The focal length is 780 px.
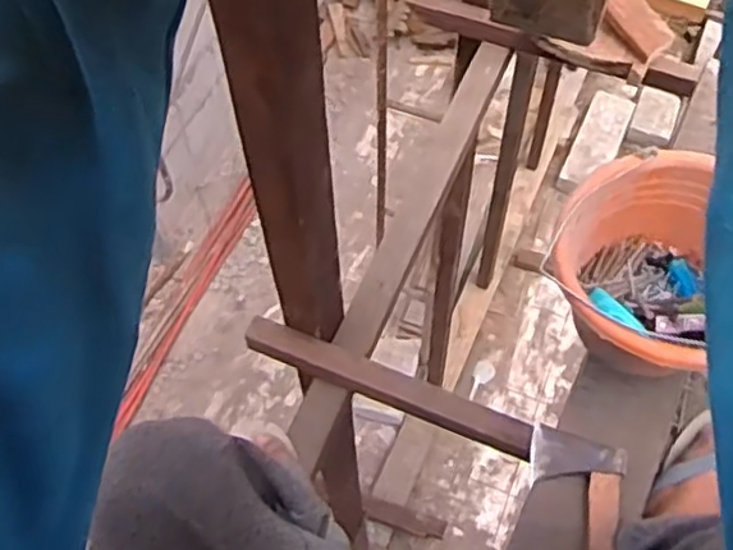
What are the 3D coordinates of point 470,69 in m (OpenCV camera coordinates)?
(0.174, -0.344, 1.297)

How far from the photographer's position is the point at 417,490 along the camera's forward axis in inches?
107.94

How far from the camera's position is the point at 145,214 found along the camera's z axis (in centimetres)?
25.9

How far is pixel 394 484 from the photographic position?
108.32 inches

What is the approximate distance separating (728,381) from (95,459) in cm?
22.3

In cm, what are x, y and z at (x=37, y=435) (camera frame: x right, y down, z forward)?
(-10.9, 5.3, 26.1)

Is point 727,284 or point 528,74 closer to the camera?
point 727,284

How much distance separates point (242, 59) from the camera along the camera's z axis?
58.6 cm

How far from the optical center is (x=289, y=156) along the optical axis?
0.684m

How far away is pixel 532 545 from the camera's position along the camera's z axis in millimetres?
781

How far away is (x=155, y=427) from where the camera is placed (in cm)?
51.0

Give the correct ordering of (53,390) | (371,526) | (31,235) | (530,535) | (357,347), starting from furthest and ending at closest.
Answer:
(371,526)
(357,347)
(530,535)
(53,390)
(31,235)

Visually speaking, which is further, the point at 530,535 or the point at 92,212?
the point at 530,535

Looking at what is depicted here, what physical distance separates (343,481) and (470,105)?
877 mm

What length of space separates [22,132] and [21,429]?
0.097 metres

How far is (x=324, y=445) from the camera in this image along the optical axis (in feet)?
3.158

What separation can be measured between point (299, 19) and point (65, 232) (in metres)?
0.390

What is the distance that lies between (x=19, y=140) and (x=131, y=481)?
0.317 m

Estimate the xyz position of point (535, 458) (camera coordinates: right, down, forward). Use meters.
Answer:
(0.180, 0.196, 0.823)

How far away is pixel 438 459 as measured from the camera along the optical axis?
2.840m

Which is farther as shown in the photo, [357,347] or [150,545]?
[357,347]

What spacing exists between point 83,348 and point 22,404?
2.6 centimetres

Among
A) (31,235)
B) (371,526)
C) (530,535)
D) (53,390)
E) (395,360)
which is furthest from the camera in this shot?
(395,360)
